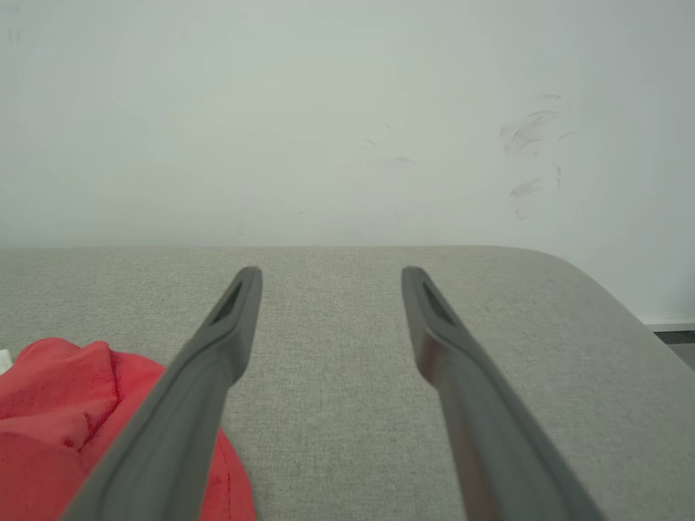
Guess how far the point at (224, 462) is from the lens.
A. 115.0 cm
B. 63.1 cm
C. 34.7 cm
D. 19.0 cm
D. 19.0 cm
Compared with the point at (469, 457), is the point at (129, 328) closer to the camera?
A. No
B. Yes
A. No
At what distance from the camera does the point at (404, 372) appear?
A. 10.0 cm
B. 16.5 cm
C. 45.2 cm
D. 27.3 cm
D. 27.3 cm
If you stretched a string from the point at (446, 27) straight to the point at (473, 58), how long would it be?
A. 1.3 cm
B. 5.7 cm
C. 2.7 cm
B. 5.7 cm
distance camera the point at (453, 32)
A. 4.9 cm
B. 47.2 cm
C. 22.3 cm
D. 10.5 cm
B. 47.2 cm
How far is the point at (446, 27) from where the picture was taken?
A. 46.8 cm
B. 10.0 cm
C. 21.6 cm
A. 46.8 cm
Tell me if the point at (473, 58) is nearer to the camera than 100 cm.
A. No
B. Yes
B. Yes
